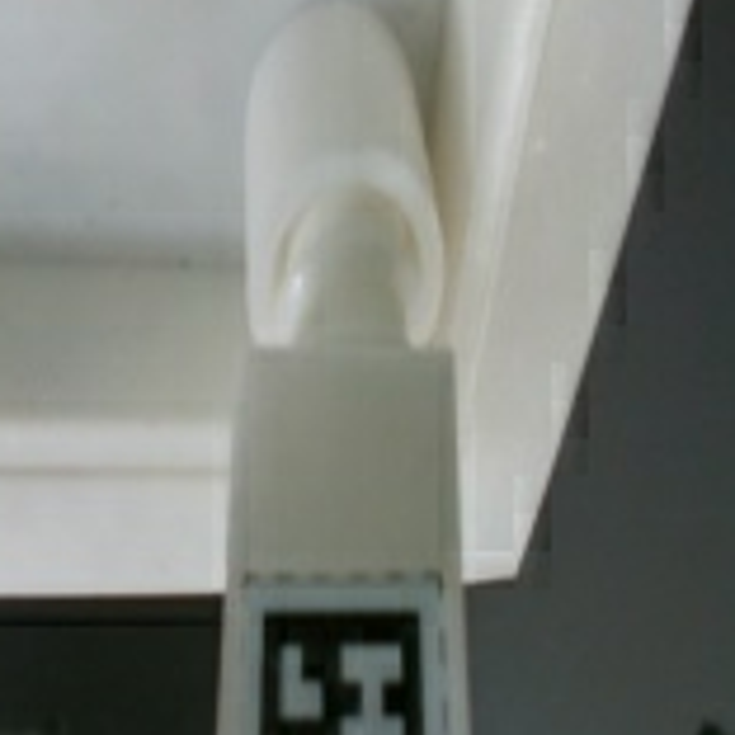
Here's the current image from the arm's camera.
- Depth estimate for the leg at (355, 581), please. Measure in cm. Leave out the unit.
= 9
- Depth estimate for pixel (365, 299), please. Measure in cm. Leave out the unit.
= 11
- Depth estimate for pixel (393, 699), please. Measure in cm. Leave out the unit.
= 9
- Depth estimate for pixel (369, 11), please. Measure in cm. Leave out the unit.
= 13
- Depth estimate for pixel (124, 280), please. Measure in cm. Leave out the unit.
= 14
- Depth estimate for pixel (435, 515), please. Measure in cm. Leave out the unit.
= 10
